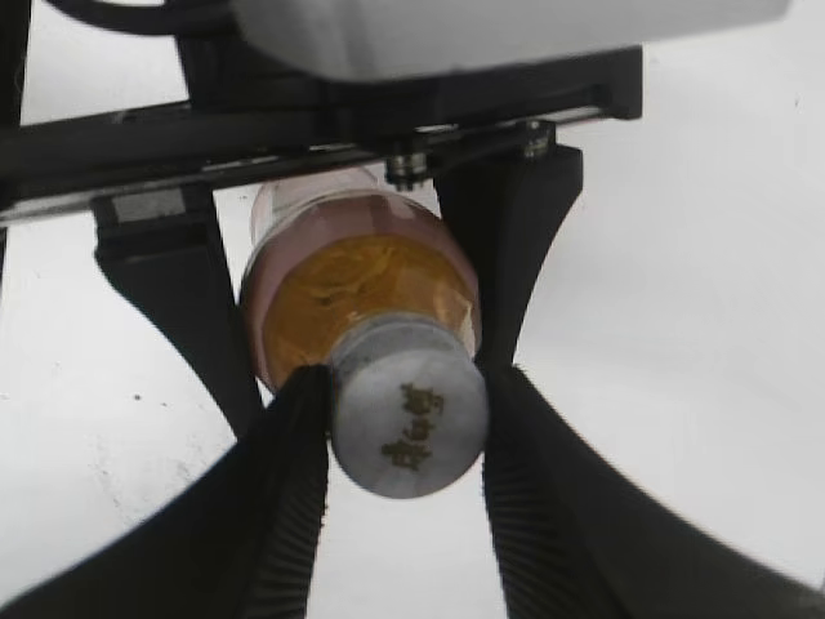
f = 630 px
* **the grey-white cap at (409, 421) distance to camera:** 10 centimeters
